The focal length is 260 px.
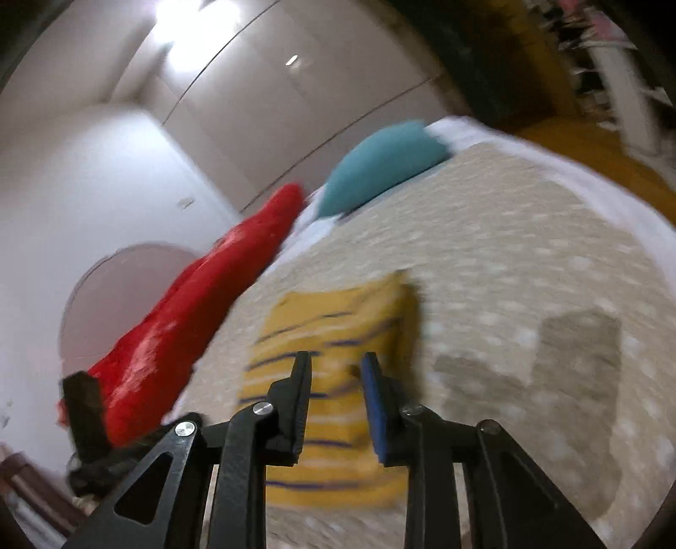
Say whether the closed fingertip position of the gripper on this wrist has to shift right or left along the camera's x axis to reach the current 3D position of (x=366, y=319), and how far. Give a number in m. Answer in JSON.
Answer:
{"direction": "right", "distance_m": 0.033}

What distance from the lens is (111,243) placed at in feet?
4.147

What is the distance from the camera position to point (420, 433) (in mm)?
69

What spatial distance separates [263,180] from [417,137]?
1.940 m

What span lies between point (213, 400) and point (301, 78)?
2.308m

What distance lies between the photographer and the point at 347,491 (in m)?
0.161

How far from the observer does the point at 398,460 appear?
0.068m

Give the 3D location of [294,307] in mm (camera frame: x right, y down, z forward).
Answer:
(-53, 24, 362)

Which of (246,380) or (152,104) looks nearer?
(246,380)

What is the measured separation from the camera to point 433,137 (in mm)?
638

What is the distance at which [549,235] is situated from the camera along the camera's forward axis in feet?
0.748

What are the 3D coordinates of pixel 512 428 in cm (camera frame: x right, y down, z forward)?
(13.8, 10.6, 14.3)

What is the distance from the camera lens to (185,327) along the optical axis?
0.685 meters

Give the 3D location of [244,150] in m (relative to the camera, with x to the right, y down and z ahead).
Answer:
(-0.816, -1.304, 2.084)

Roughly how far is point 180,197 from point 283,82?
1353mm

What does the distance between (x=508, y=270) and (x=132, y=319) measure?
5.631 ft

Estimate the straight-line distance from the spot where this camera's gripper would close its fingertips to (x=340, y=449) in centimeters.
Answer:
10.6

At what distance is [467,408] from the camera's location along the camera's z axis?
18.3 cm

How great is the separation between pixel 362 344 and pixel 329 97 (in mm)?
2227

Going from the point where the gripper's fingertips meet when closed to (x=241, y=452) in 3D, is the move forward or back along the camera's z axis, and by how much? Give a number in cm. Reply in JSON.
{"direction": "back", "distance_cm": 6.8}

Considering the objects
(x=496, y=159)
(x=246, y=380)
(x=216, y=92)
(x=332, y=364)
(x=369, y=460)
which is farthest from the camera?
(x=216, y=92)

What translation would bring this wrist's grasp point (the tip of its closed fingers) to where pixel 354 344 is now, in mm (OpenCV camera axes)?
(20, 14, 112)

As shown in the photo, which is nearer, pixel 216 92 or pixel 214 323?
pixel 214 323

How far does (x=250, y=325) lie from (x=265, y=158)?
203.8 centimetres

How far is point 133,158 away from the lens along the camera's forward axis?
1.575 m

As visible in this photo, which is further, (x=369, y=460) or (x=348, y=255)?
(x=348, y=255)

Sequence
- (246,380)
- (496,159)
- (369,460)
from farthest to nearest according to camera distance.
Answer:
(496,159) → (246,380) → (369,460)
